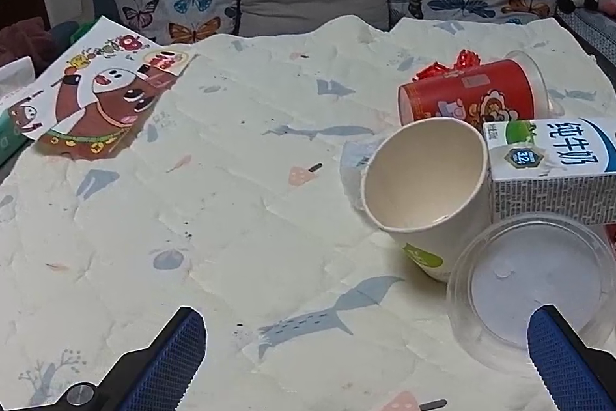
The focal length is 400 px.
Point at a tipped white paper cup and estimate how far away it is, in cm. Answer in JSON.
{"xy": [424, 184], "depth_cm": 22.8}
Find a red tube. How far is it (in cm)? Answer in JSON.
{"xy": [472, 94], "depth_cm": 30.6}
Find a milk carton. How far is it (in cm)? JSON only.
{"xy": [569, 165], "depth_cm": 20.2}
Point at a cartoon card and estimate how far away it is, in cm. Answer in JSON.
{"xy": [105, 92], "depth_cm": 42.3}
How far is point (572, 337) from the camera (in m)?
0.09
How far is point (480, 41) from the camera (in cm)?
55.2
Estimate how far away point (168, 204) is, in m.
0.31
